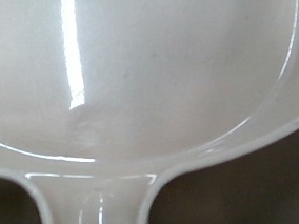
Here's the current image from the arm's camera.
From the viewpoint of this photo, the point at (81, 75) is 0.189 metres away.
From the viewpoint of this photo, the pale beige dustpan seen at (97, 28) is 0.194 metres away.
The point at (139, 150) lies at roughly 0.182 metres from the camera.
